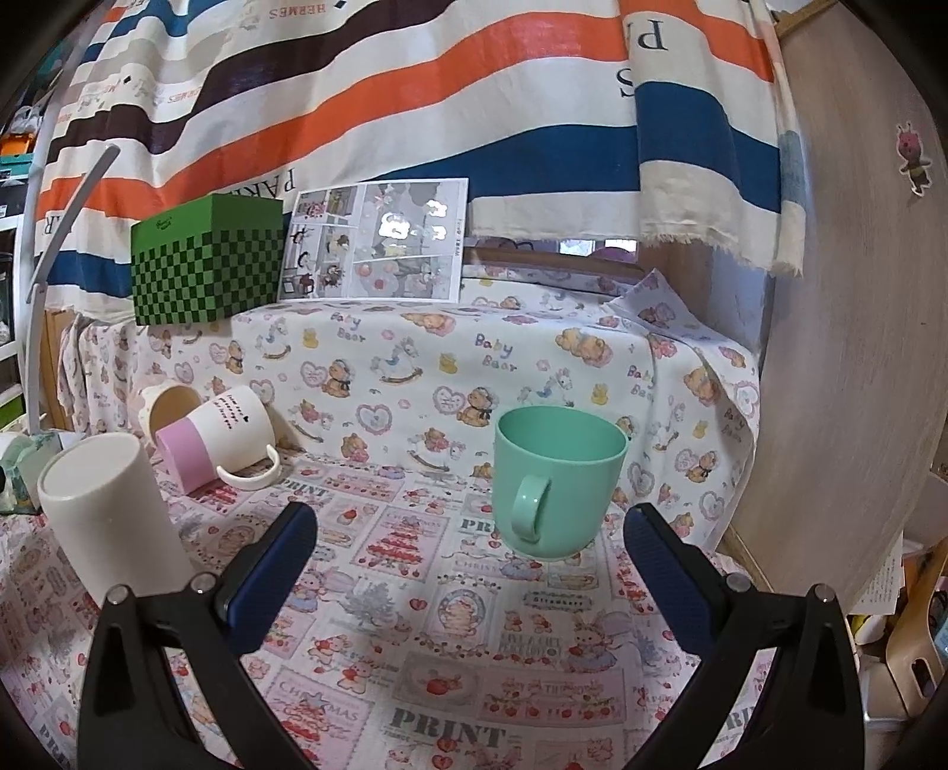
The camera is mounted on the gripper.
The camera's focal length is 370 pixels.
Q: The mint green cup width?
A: 8.1 cm.
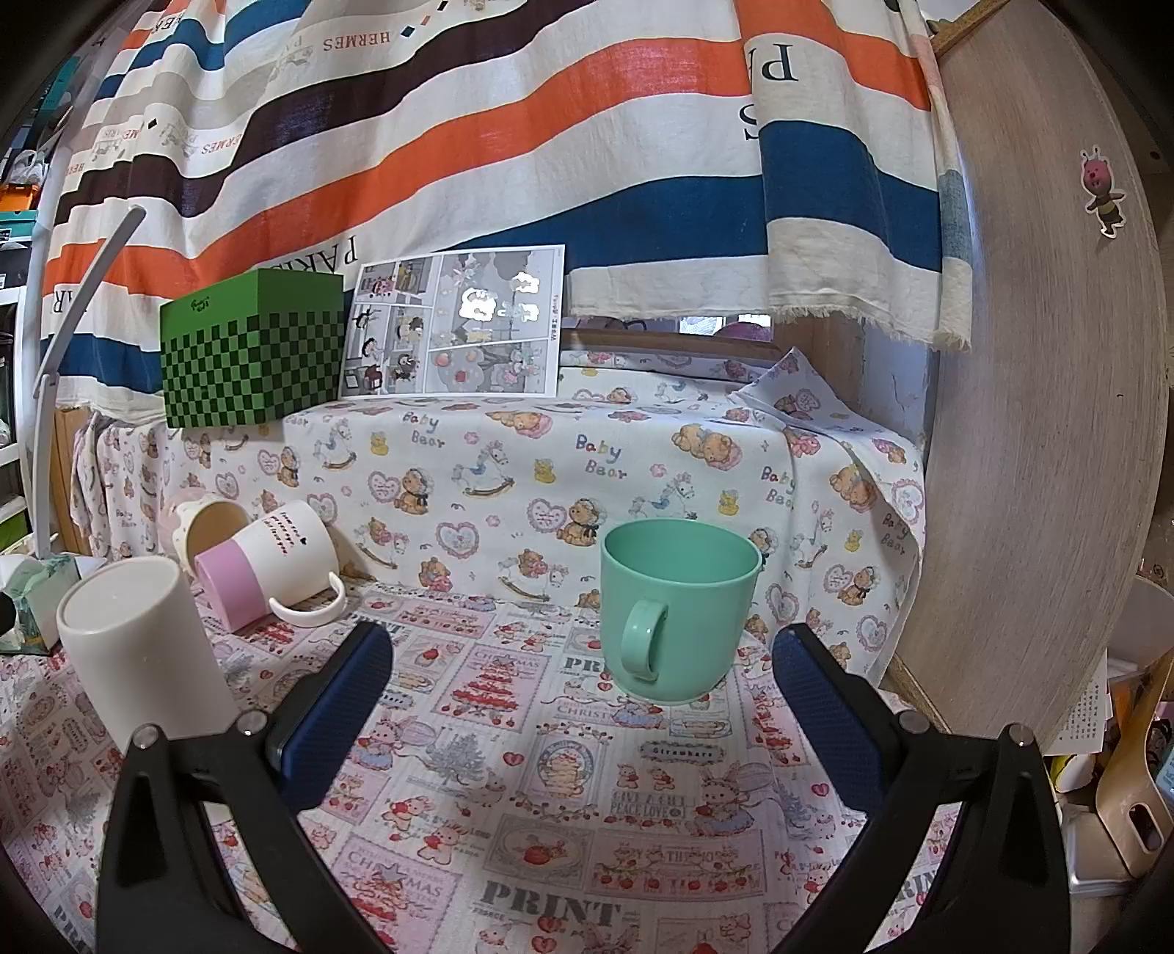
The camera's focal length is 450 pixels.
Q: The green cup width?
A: 8.1 cm.
